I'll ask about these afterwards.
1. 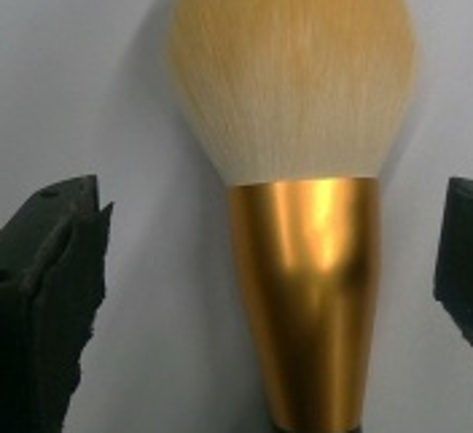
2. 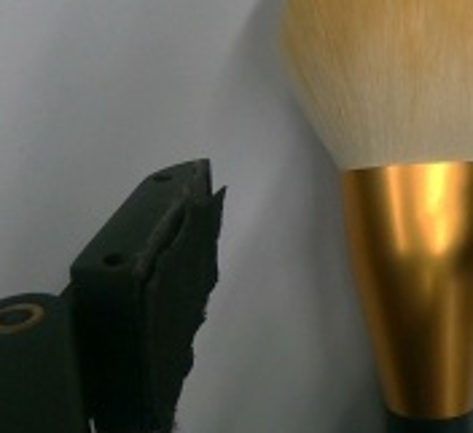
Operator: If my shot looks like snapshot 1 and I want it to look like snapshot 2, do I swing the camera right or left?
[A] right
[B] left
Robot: B
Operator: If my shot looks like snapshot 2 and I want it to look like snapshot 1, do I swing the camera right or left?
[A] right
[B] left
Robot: A
